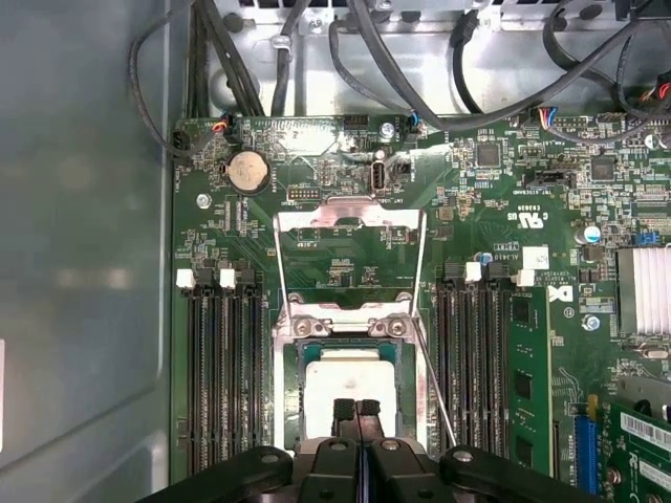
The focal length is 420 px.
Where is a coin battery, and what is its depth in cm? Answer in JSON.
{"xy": [246, 171], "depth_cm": 20.8}
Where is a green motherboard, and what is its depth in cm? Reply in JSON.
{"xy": [504, 190], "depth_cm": 21.1}
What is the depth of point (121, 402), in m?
0.17
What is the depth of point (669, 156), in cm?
21.0
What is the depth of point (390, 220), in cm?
20.5
